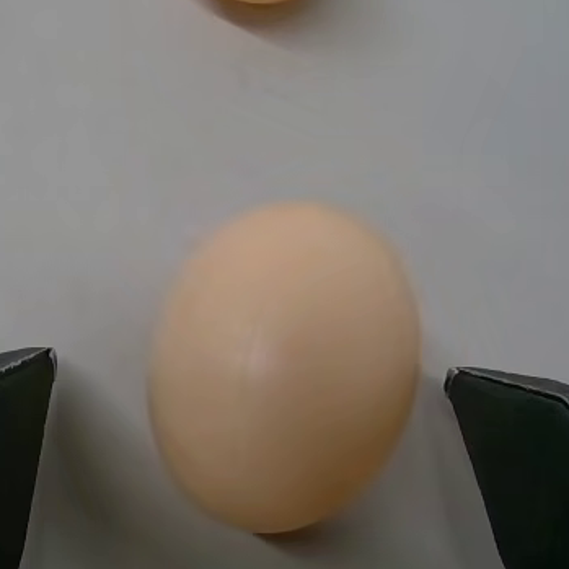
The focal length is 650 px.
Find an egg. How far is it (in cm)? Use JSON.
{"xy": [284, 370], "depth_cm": 8.3}
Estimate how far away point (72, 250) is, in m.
0.121
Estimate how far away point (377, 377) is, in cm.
8.7
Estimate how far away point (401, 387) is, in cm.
9.0
